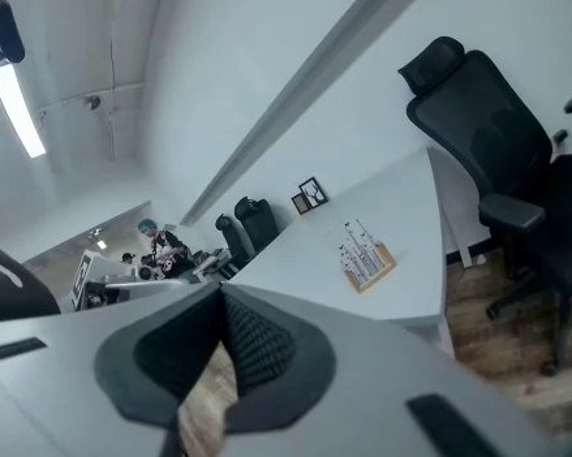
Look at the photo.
Range to the surface at [322, 160] in metres? I'd say 1.27m.
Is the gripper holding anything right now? No, the gripper's dark jaws look empty.
Which is further off, the surface at [171, 152] or the surface at [214, 241]? The surface at [214, 241] is farther.
how far away is the spot at [365, 258] from the camera in this shot
[metres] 0.44m from the camera.
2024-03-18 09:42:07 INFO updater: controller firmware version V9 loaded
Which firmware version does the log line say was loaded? Version V9
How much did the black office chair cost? I can't tell the chair's price from a photo.
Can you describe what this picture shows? It is a tilted view of an office with white desks, black mesh chairs, small framed pictures by the wall, a light on the ceiling, and a person with teal hair in the background.
